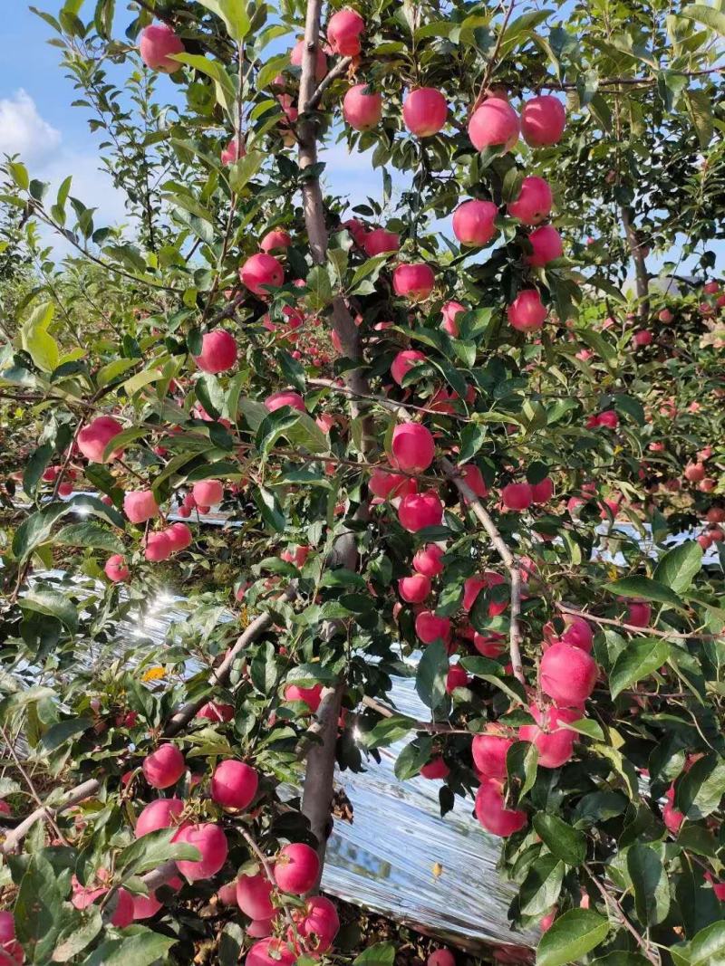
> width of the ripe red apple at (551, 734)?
7.0 centimeters
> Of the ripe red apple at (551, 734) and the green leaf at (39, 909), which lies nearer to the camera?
the green leaf
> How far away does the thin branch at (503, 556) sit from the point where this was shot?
117.0 centimeters
